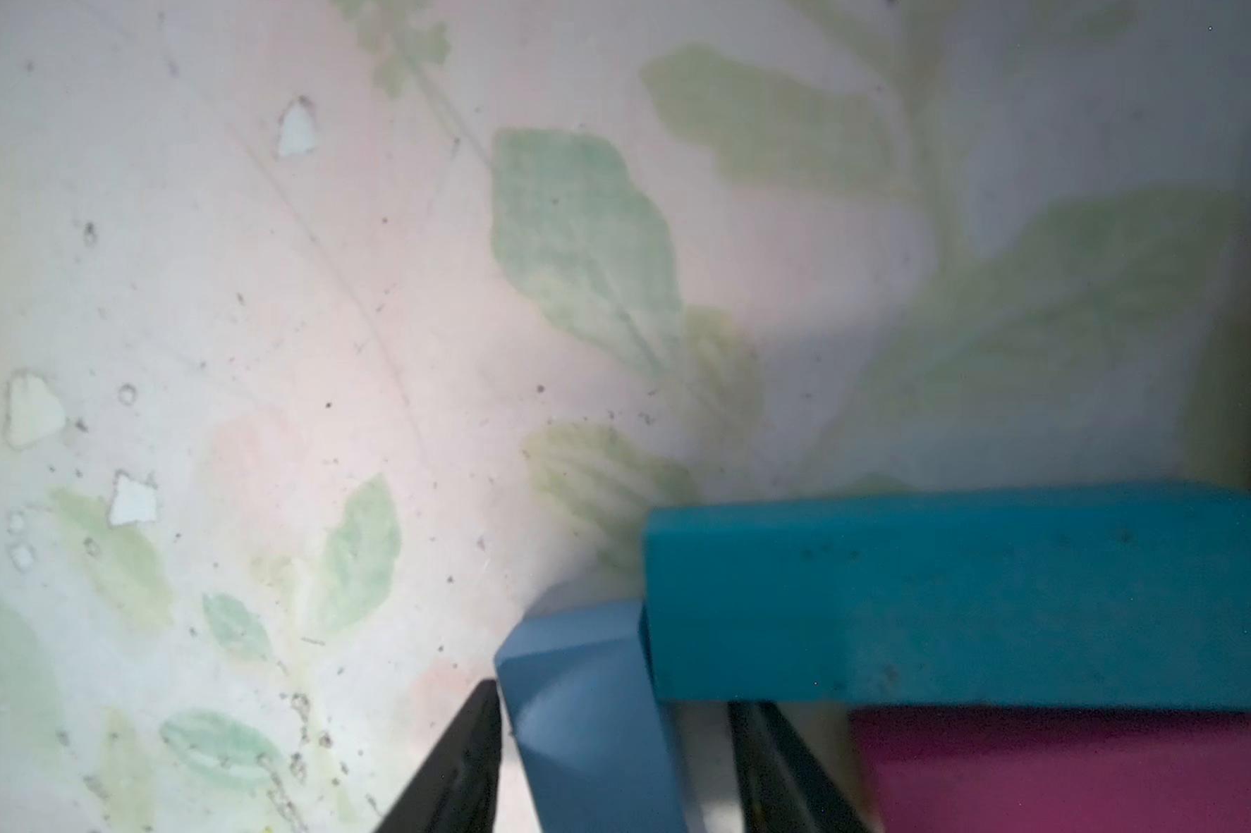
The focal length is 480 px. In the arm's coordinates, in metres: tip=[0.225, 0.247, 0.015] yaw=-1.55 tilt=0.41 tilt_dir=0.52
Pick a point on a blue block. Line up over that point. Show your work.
Blue block: at (1087, 596)
Spot straight below the gripper: (602, 692)
Gap right in the picture ~ 0.074 m
Gap up in the picture ~ 0.029 m
Picture right, in the arm's axes = (cos(yaw), sin(yaw)) = (cos(-1.55), sin(-1.55)) = (0.021, -1.000)
Picture up, in the arm's axes = (-sin(yaw), cos(yaw)) = (1.000, 0.021)
Move = gap right * picture right + gap up * picture up = 0.074 * (0.021, -1.000) + 0.029 * (1.000, 0.021) = (0.031, -0.073) m
Goal = tip + move = (0.225, 0.247) + (0.031, -0.073) = (0.256, 0.174) m
Distance to move = sqrt(0.031**2 + (-0.073)**2) = 0.079 m
Lined up before the move (within 0.02 m)? 0.079 >= 0.02, so no
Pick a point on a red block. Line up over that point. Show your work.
Red block: at (965, 769)
Spot straight below the gripper: (602, 692)
Gap right in the picture ~ 0.061 m
Gap up in the picture ~ 0.001 m
Picture right, in the arm's axes = (cos(yaw), sin(yaw)) = (cos(-1.55), sin(-1.55)) = (0.021, -1.000)
Picture up, in the arm's axes = (-sin(yaw), cos(yaw)) = (1.000, 0.021)
Move = gap right * picture right + gap up * picture up = 0.061 * (0.021, -1.000) + 0.001 * (1.000, 0.021) = (0.002, -0.061) m
Goal = tip + move = (0.225, 0.247) + (0.002, -0.061) = (0.227, 0.186) m
Distance to move = sqrt(0.002**2 + (-0.061)**2) = 0.061 m
Lined up before the move (within 0.02 m)? 0.061 >= 0.02, so no
